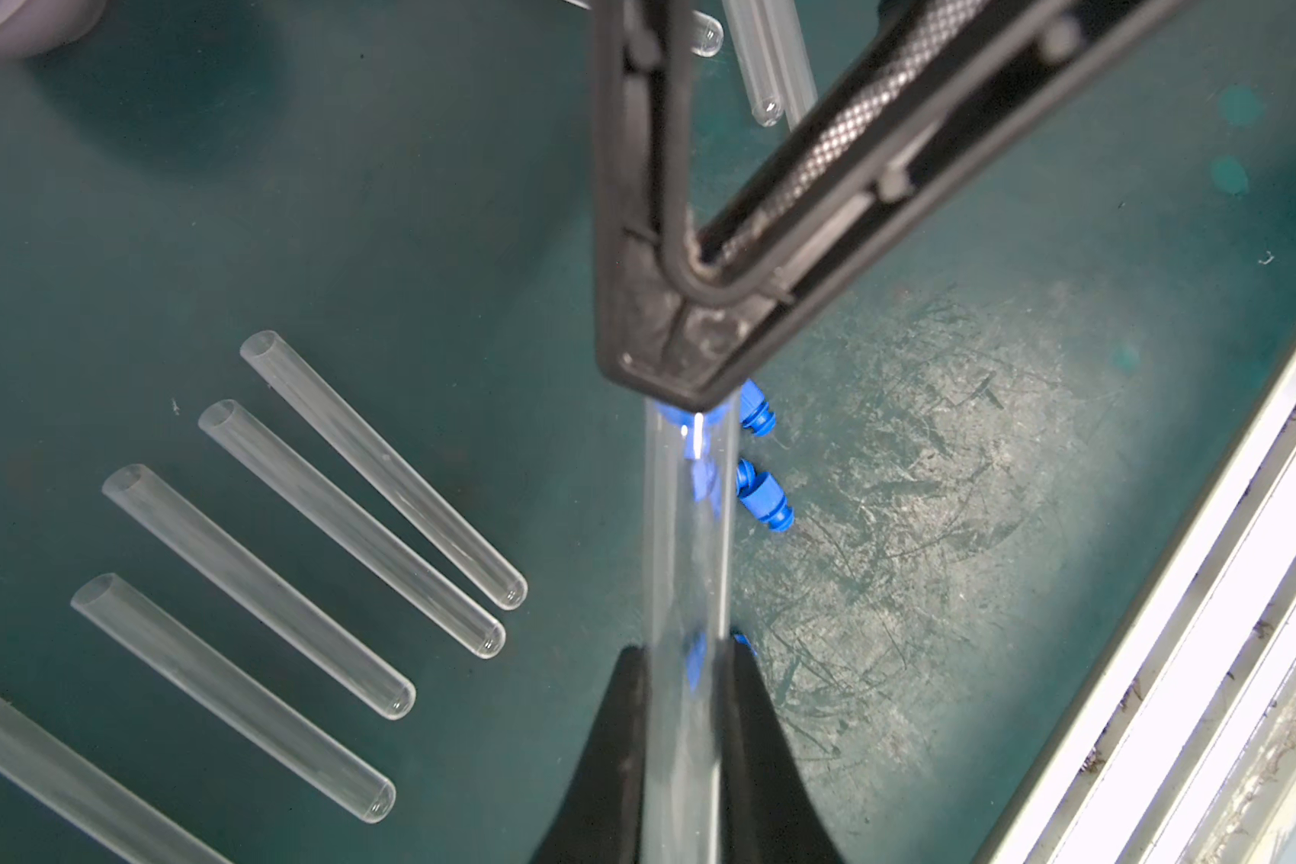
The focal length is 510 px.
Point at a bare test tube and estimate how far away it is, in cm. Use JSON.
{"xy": [271, 354], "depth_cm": 21.5}
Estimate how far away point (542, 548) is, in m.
0.210
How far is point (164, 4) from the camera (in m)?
0.221
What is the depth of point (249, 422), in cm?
21.3
